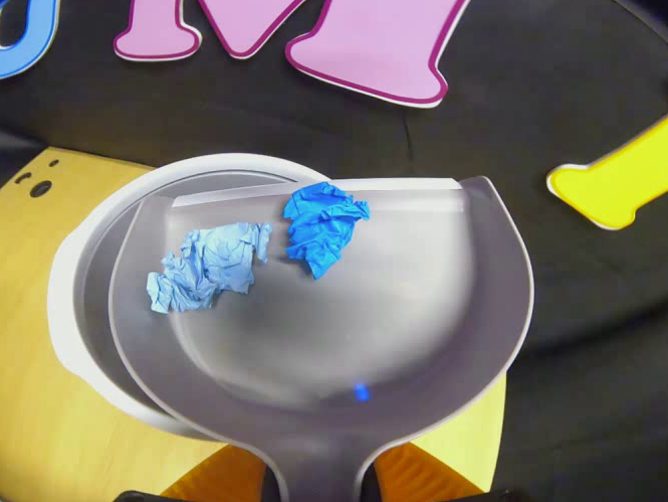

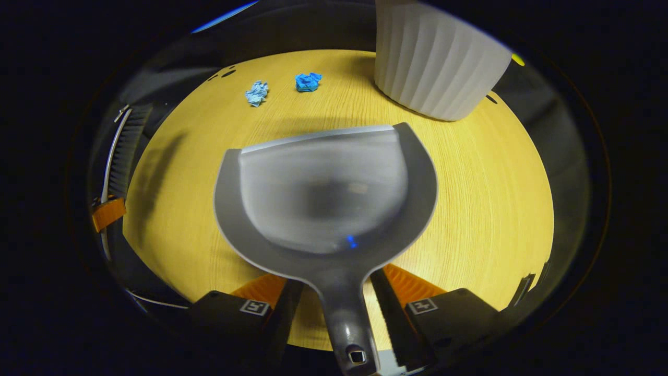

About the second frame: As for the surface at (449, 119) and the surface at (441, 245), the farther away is the surface at (449, 119).
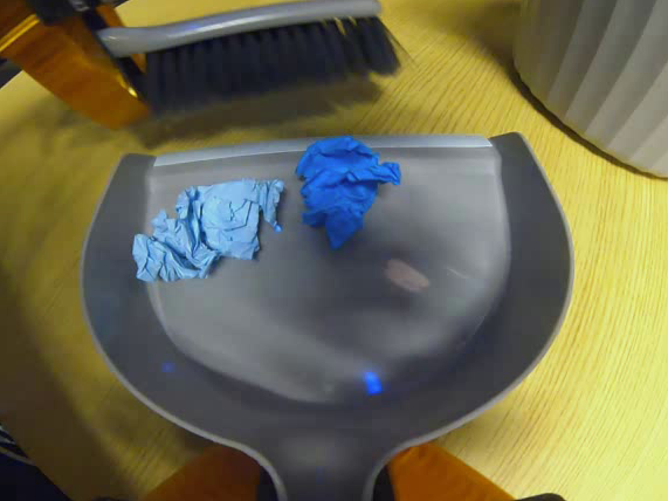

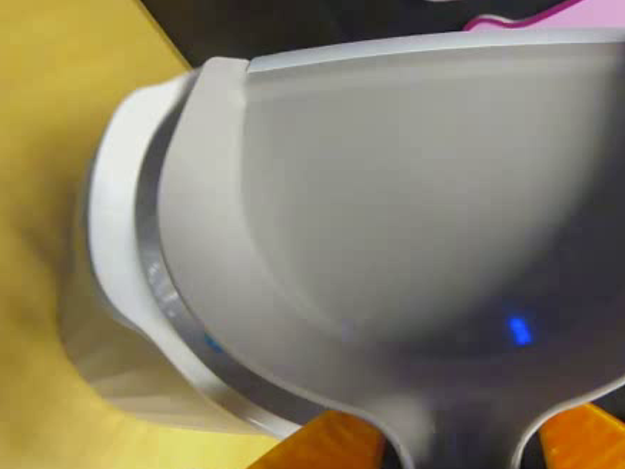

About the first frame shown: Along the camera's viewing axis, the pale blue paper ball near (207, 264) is 6.2 inches out.
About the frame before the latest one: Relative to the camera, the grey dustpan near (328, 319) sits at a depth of 6.0 inches.
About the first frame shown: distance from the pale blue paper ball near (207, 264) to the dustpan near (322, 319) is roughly 2.7 inches
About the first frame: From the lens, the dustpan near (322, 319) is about 5.9 inches away.
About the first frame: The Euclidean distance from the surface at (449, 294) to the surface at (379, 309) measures 1.4 inches.
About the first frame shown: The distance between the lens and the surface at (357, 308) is 6.0 inches.
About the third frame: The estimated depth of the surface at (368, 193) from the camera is 6.4 inches.
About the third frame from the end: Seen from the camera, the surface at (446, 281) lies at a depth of 4.6 inches.
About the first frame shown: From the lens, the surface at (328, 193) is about 6.3 inches away.
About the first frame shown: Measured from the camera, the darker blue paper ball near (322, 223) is 6.3 inches away.
